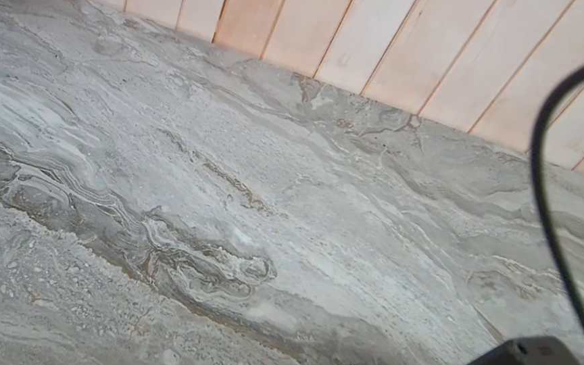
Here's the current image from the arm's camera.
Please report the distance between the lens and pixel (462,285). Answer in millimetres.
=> 429
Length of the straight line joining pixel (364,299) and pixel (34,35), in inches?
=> 15
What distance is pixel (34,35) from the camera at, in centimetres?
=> 42
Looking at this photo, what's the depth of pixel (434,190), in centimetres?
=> 51
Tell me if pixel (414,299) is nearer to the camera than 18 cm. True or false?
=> false
